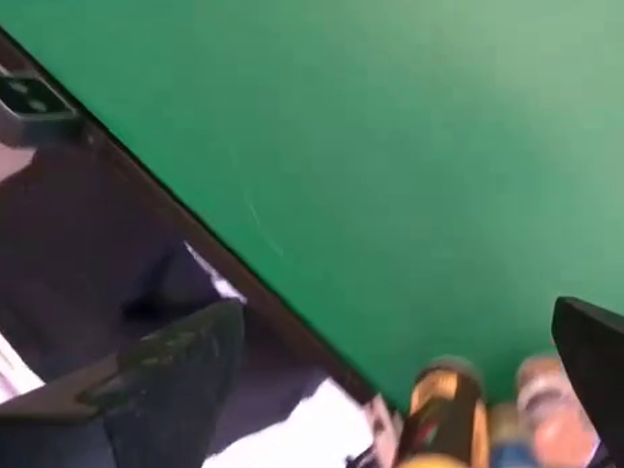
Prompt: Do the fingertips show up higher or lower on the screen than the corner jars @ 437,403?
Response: In the camera image, the fingertips appear higher than the corner jars @ 437,403.

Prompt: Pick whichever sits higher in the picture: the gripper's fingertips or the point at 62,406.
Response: In the picture, the gripper's fingertips appear higher than the point at 62,406.

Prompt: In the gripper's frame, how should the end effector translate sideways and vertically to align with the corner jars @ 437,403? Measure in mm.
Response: To center the corner jars @ 437,403 on the tool axis, the gripper moves 30 mm right and 117 mm down.

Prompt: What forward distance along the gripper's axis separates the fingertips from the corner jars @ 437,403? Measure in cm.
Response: For the fingertips to be even with the corner jars @ 437,403, the arm must advance 10.3 cm.

